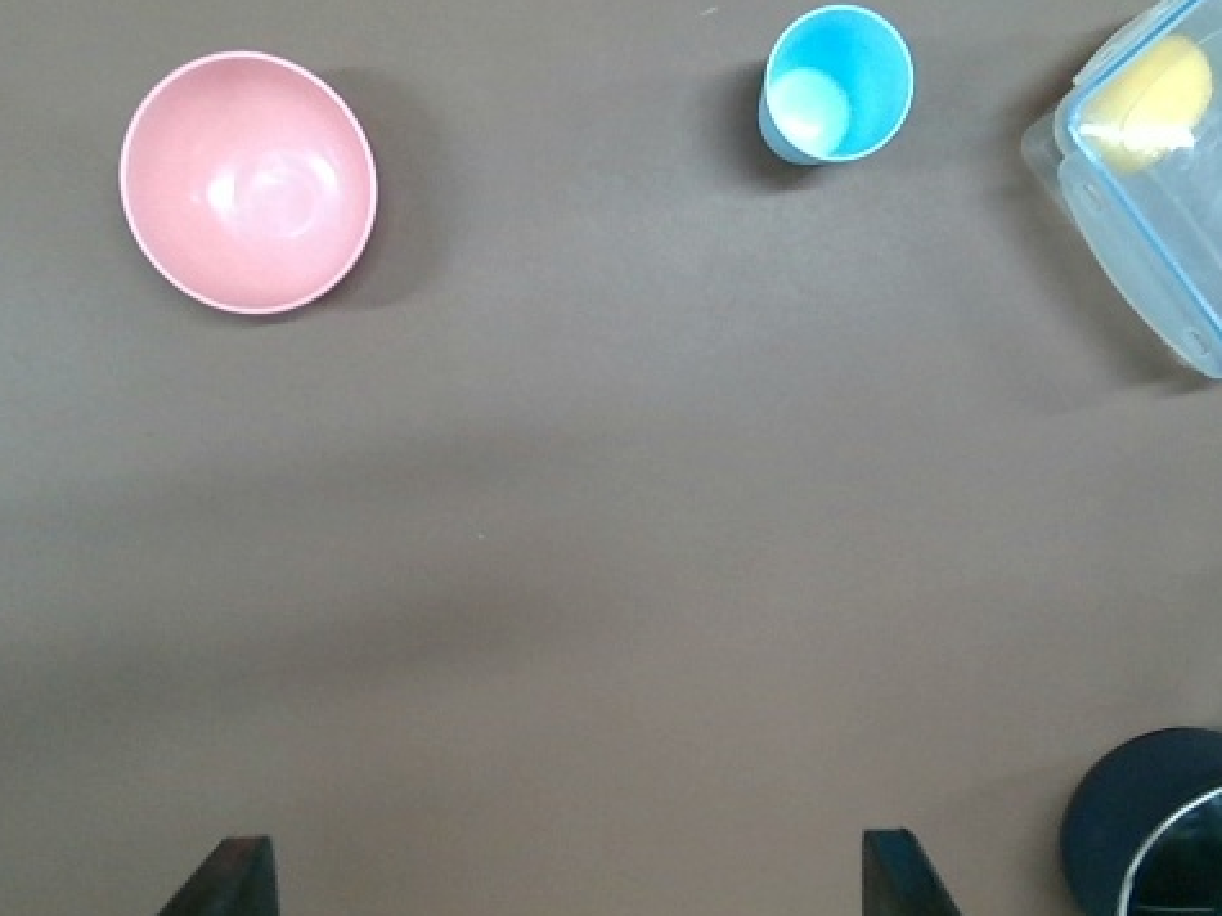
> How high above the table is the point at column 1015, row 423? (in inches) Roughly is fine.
0
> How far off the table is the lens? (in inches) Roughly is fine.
24
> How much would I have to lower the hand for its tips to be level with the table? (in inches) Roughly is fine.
18
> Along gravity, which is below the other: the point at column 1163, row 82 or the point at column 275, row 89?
point at column 275, row 89
